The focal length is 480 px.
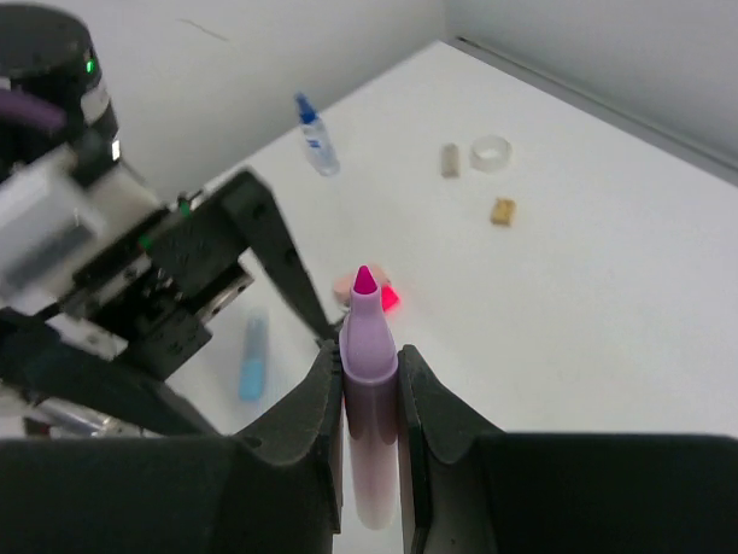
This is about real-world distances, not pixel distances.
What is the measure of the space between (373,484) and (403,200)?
0.517m

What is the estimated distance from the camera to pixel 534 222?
56.2 centimetres

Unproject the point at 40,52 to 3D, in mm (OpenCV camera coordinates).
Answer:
(-136, -93, 197)

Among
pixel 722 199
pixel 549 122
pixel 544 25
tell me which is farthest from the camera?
pixel 544 25

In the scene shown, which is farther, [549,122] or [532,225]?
[549,122]

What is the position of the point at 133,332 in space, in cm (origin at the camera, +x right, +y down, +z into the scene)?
(-11.8, 2.8, 23.8)

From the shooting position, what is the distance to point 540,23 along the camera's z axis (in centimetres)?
73.2

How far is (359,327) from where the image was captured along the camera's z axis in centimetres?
11.9

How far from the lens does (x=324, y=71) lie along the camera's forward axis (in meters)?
0.864

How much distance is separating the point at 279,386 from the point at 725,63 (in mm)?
625

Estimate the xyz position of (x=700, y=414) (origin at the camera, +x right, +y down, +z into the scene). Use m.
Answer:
(0.287, 0.119, 0.400)

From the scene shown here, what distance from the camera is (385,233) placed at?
60.9cm

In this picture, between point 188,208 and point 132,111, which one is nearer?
point 188,208

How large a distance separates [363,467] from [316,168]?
617 mm

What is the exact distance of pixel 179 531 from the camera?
30mm

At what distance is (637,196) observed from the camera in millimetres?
547

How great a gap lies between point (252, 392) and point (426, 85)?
0.554 meters

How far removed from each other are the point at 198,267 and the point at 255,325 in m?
0.348

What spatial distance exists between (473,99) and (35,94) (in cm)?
63.5

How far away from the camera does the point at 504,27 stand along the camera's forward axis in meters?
0.805

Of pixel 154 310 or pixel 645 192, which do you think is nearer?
pixel 154 310

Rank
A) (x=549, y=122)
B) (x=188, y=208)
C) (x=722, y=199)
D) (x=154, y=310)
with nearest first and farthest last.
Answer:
1. (x=188, y=208)
2. (x=154, y=310)
3. (x=722, y=199)
4. (x=549, y=122)

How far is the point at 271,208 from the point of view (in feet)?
0.734
